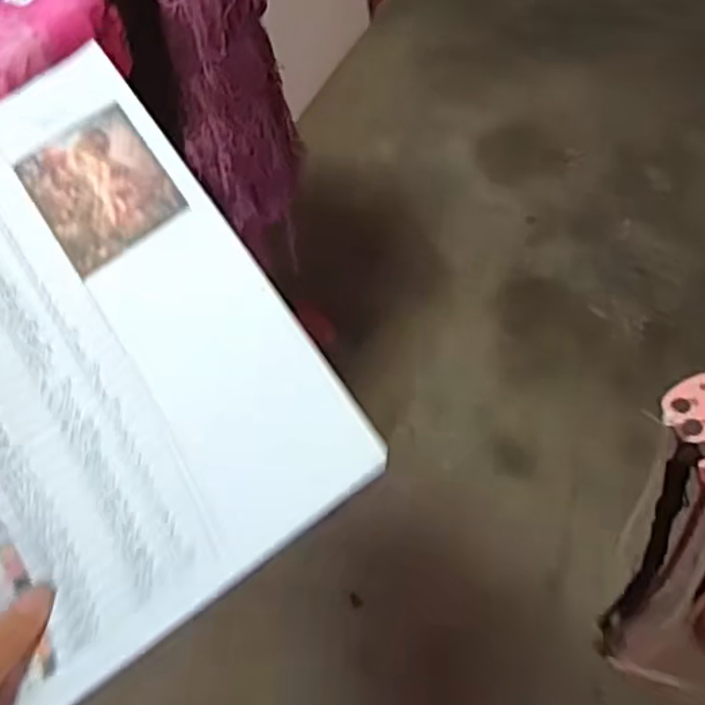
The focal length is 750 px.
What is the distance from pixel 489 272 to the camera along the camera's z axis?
173.9 centimetres

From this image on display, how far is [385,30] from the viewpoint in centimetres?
212.4

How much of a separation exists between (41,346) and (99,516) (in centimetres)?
9.2

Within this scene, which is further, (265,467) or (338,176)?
(338,176)

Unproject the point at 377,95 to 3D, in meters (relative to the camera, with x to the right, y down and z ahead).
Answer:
(0.074, -0.736, 2.037)

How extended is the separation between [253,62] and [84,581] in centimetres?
64.0

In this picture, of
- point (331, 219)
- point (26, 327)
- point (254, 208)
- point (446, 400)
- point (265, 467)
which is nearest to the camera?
point (265, 467)

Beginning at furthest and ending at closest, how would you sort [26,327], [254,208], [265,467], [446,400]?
[446,400] > [254,208] > [26,327] > [265,467]

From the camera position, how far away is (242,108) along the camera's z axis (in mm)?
868

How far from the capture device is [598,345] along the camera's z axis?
162.2 centimetres

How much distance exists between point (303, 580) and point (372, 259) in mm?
755

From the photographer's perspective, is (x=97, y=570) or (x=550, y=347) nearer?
(x=97, y=570)

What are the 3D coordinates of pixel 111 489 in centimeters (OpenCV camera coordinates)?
(-11.4, 6.1, 38.5)

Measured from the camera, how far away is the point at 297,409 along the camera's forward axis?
0.37 metres

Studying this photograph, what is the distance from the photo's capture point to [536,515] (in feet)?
4.67

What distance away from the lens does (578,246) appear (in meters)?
1.77

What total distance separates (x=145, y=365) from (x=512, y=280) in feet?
4.41

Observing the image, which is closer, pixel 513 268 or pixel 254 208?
pixel 254 208

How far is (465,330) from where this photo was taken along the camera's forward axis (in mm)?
1690

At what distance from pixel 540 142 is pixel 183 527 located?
1719mm

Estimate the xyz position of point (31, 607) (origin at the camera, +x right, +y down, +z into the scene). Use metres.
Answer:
(-0.142, 0.108, 0.371)

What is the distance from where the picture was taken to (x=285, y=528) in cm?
35.4

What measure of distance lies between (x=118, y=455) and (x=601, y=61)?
206.3cm
